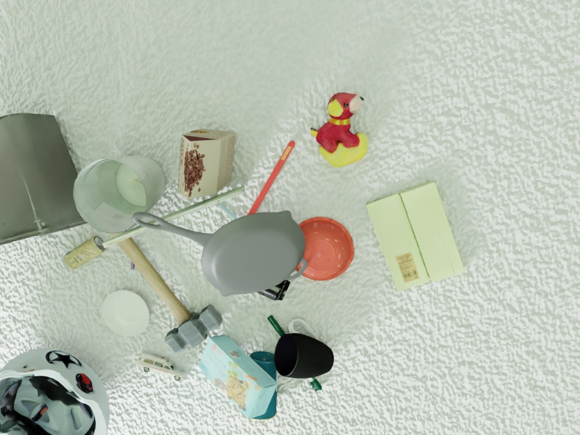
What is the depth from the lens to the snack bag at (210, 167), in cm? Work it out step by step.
Opposite edges: (206, 129), (206, 196)
True size across the view: about 11.8 cm
Size in pixels = 196 - 129 = 67 px
Focal length: about 590 px
Distance = focal length * true size / size in pixels = 590 * 11.8 / 67 = 103.9 cm
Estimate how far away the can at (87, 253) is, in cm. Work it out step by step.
Opposite edges: (66, 264), (103, 241)
True size across the view: about 8.9 cm
Size in pixels = sqrt((103 - 66)^2 + (264 - 241)^2) = 44 px
Distance = focal length * true size / size in pixels = 590 * 8.9 / 44 = 119.3 cm
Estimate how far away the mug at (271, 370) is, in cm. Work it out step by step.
Opposite edges: (261, 351), (266, 419)
True size across the view: about 14.1 cm
Size in pixels = sqrt((266 - 261)^2 + (419 - 351)^2) = 68 px
Distance = focal length * true size / size in pixels = 590 * 14.1 / 68 = 122.3 cm
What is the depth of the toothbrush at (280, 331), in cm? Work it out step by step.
Opposite edges: (268, 317), (319, 391)
True size across the view: about 18.4 cm
Size in pixels = sqrt((319 - 268)^2 + (391 - 317)^2) = 90 px
Distance = focal length * true size / size in pixels = 590 * 18.4 / 90 = 120.6 cm
